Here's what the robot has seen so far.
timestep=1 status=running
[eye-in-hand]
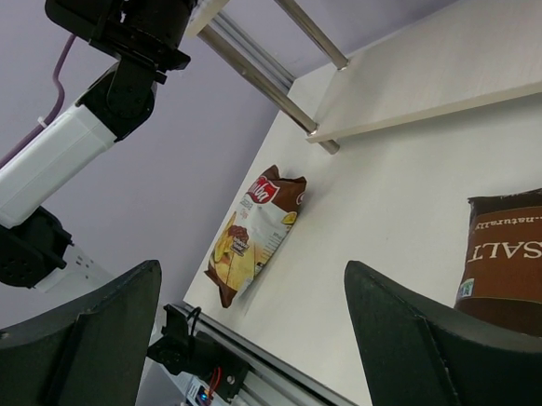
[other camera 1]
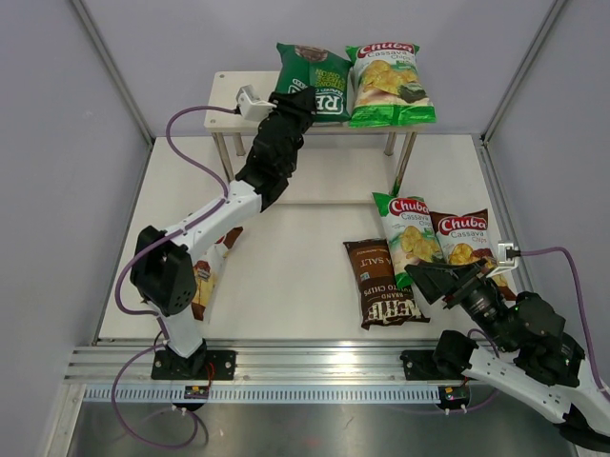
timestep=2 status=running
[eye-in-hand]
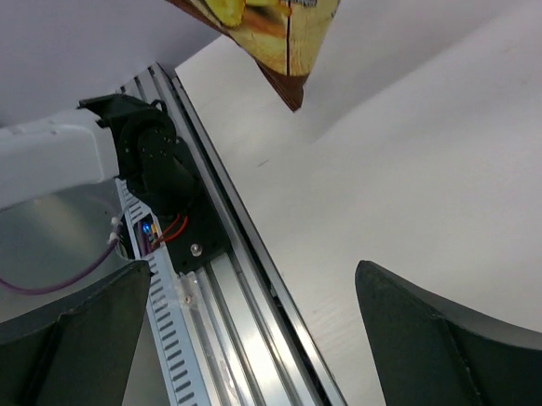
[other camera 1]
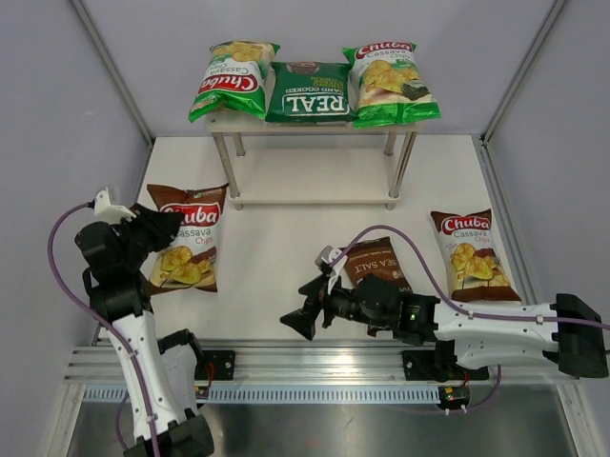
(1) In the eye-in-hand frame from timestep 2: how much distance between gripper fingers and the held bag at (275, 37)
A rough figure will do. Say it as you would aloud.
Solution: Two hundred twenty millimetres
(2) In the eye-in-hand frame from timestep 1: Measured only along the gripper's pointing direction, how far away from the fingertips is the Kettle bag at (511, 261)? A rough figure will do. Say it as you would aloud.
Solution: Ninety-three millimetres
